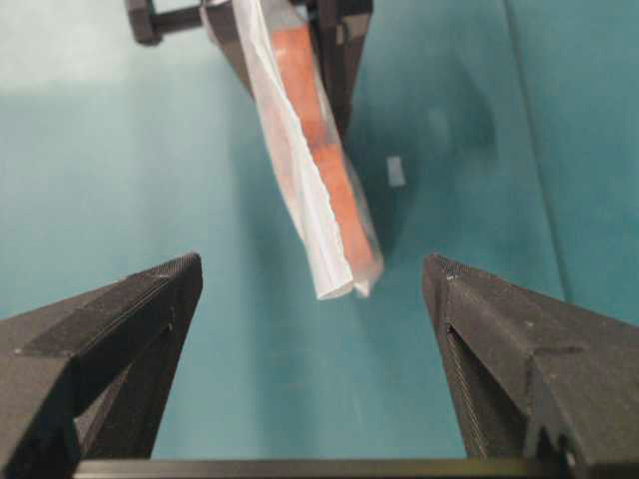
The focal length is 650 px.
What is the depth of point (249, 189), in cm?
40.1
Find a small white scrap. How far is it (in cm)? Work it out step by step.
Location: (393, 162)
Edges: (394, 155), (397, 186)
Span in the image = √((397 - 394)² + (186 - 155)²) = 31 px
Real span ≈ 1.9 cm
Distance from the camera = focal length × real span / span in the image = 650 × 1.9 / 31 = 39.8 cm
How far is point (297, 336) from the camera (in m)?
0.384
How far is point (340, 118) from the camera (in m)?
0.334
